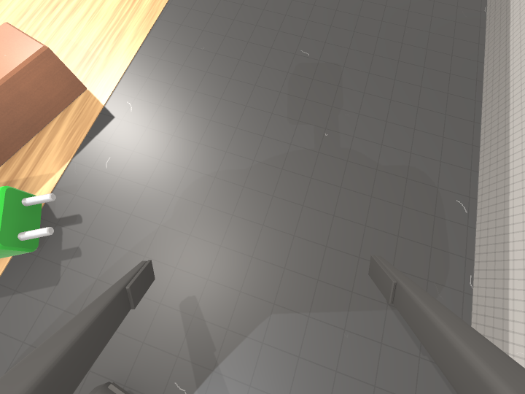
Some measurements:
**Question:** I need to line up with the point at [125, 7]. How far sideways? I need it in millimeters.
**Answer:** For the point at [125, 7]: 111 millimeters left.

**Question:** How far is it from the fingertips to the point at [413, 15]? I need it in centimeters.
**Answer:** That's about 23.4 centimeters.

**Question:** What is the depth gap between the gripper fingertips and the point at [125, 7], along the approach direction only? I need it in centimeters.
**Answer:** The point at [125, 7] is 13.4 centimeters ahead.

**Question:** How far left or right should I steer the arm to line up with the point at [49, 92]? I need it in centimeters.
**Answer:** Around 13.2 centimeters left.

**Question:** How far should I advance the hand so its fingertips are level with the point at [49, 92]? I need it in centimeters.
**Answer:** 6.4 centimeters in the pointing direction.

